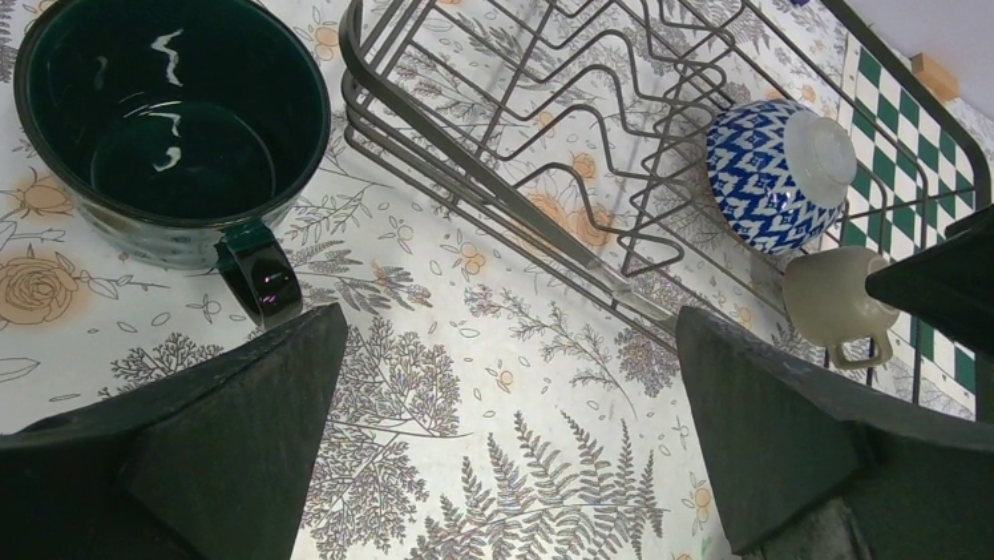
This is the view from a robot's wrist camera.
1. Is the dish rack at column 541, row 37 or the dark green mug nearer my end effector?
dark green mug
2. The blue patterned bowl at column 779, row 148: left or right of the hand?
right
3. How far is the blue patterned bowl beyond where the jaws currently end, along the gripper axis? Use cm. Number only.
20.5
